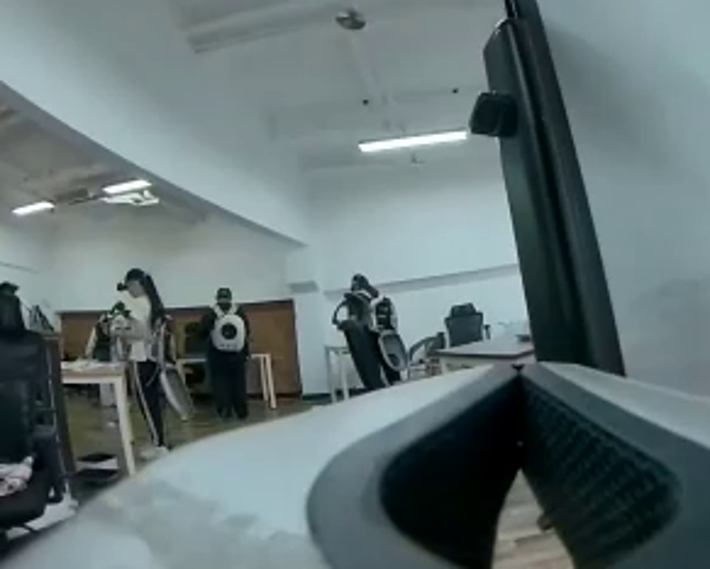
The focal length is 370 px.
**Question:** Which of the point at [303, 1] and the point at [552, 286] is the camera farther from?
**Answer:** point at [303, 1]

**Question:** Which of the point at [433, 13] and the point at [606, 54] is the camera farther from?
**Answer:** point at [433, 13]

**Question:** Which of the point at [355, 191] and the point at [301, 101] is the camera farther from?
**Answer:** point at [355, 191]

